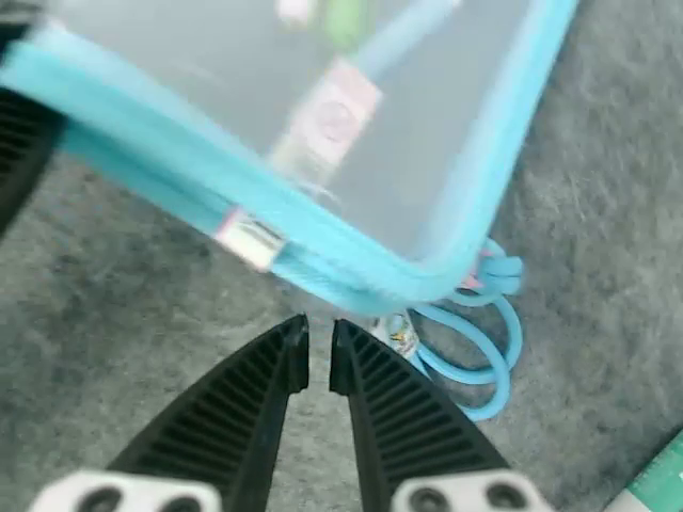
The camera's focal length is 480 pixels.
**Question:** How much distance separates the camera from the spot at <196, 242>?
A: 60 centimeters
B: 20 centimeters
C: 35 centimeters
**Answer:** B

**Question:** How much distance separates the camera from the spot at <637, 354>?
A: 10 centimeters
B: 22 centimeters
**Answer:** B

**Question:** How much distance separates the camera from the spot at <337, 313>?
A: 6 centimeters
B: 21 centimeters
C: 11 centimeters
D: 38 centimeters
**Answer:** B

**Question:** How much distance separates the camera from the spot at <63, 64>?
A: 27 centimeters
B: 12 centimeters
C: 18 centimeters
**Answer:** B

